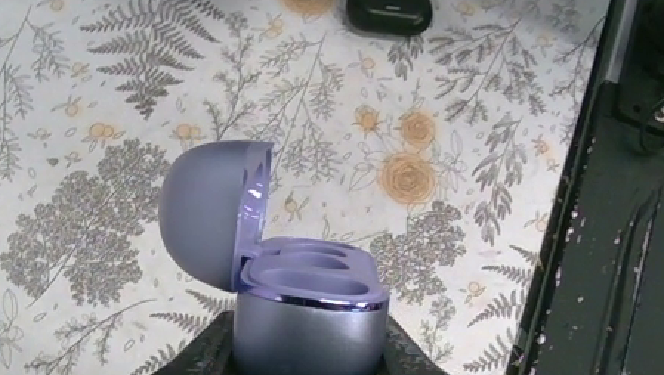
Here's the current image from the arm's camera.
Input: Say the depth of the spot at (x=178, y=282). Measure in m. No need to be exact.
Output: 0.41 meters.
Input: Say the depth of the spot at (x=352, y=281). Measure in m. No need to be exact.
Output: 0.11 meters.
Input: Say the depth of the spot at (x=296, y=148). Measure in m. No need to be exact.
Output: 0.46 meters.
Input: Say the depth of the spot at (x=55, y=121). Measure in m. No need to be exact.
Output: 0.44 meters.
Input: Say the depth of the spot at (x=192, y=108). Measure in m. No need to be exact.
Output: 0.46 meters.
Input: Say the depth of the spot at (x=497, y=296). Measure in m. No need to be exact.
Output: 0.44 meters.
